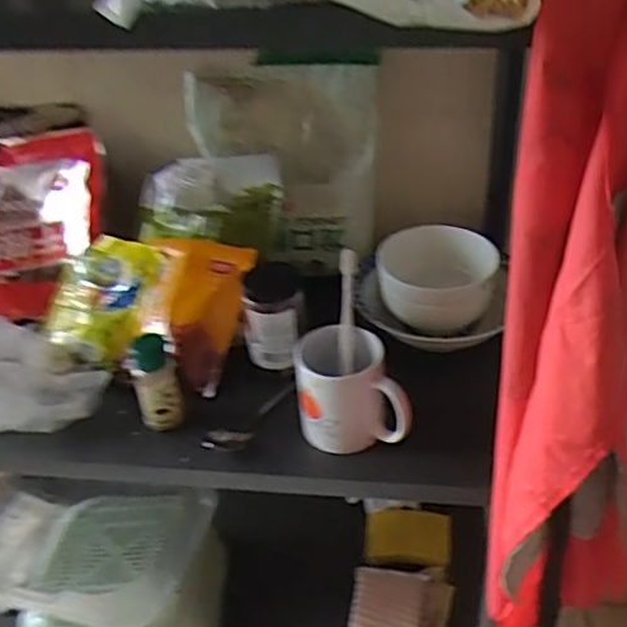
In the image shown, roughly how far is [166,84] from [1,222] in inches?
10.73

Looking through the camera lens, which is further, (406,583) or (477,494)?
(406,583)

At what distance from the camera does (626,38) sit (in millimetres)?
410

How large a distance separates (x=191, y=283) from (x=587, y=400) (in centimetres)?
47.0

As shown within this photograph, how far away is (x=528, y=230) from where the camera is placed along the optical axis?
1.513 feet

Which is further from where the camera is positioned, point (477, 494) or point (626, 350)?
point (477, 494)

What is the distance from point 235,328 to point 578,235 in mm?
469

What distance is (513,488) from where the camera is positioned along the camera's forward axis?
53.6 cm

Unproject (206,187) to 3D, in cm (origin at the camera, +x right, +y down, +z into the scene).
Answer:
(-13.0, -15.4, 87.3)

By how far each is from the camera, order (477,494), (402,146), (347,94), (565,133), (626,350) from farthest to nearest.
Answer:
(402,146) > (347,94) > (477,494) > (626,350) > (565,133)

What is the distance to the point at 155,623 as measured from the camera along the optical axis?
85.3 centimetres

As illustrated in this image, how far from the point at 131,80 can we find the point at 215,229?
269mm

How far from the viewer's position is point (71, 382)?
76.9 cm

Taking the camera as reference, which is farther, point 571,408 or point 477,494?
point 477,494

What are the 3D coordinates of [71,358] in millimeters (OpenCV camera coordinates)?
(-268, 49, 813)

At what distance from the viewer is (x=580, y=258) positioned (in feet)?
1.44

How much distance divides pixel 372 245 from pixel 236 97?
257 mm

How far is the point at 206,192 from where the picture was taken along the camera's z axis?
0.88 meters

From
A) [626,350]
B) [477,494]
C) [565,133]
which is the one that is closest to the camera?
[565,133]

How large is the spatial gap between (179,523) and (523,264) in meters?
0.62

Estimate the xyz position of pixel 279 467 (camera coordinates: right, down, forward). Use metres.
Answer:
(-0.032, 0.150, 0.708)

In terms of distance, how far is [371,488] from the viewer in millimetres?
695

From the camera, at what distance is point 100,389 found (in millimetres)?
782
